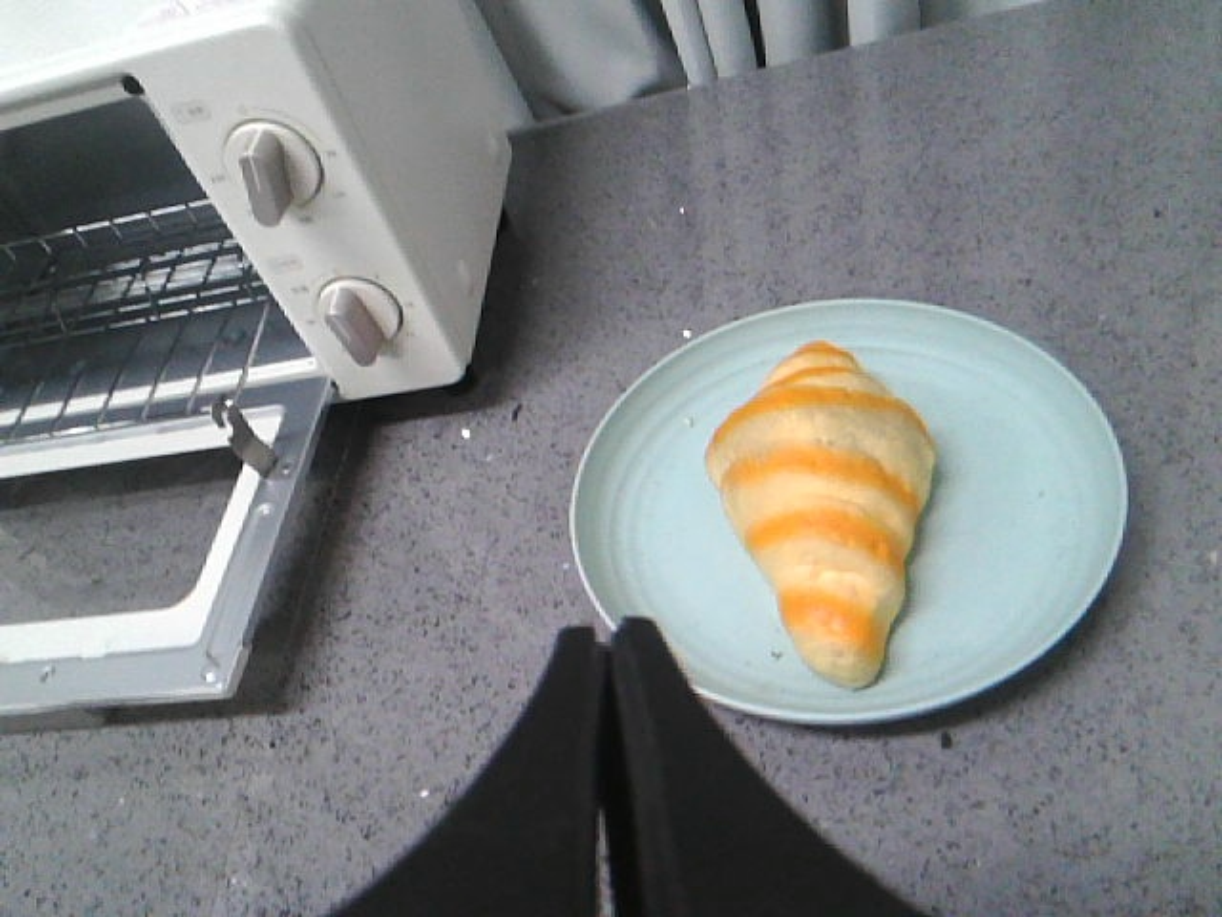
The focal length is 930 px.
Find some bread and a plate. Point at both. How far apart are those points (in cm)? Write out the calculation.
Bread: pixel (821, 467), depth ≈ 32.7 cm
Plate: pixel (1012, 558), depth ≈ 33.1 cm
Gap across the image ≈ 7.5 cm
Depth gap = 33.1 − 32.7 = 0.4 cm
Straight-line distance = √(gap across the image² + depth gap²) = √(7.5² + 0.4²) = 7.5 cm
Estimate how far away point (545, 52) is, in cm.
67.1
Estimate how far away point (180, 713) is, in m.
0.385
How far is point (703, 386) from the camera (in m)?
0.421
